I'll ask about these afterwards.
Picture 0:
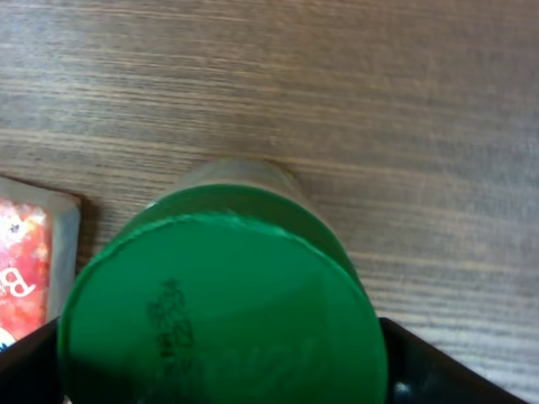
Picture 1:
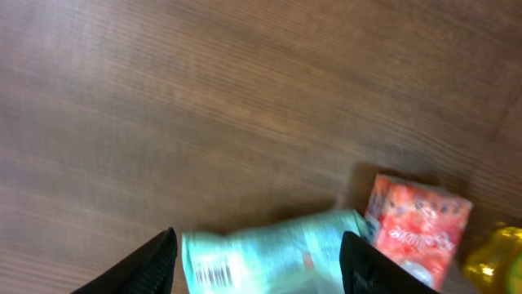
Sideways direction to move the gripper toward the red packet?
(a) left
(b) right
(b)
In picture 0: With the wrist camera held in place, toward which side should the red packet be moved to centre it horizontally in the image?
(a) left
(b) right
(b)
